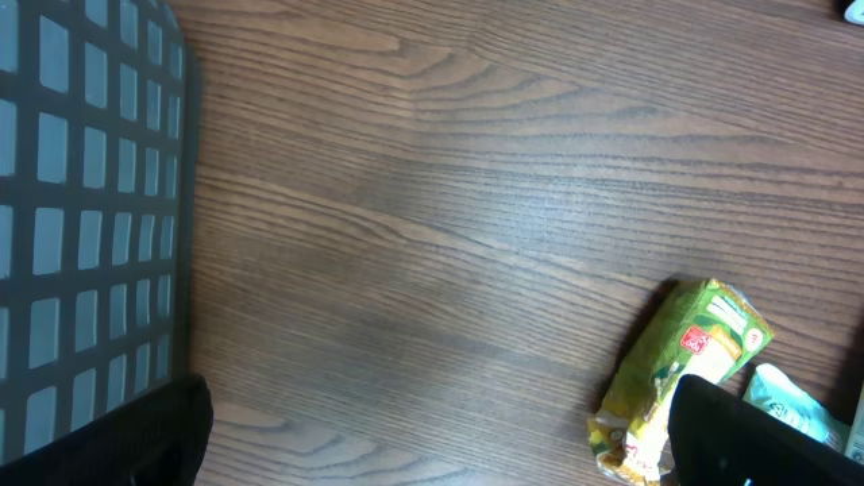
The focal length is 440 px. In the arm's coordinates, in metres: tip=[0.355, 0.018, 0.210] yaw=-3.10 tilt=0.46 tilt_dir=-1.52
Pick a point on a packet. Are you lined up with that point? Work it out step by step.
Packet: pixel (706, 332)
Going straight down, the gripper lands at: (433, 292)
Error right in the image ≈ 0.166 m
Error up in the image ≈ -0.018 m
Image right, in the arm's axes = (cos(yaw), sin(yaw)) = (cos(-3.10), sin(-3.10)) = (-0.999, -0.042)
Image up, in the arm's axes = (-sin(yaw), cos(yaw)) = (0.042, -0.999)
Move = error right * image right + error up * image up = 0.166 * (-0.999, -0.042) + (-0.018) * (0.042, -0.999) = (-0.167, 0.011) m
Target = tip + move = (0.355, 0.018) + (-0.167, 0.011) = (0.188, 0.029) m
Length of the move = sqrt((-0.167)^2 + 0.011^2) = 0.167 m
Lined up (within 0.02 m)? 0.167 >= 0.02, so no
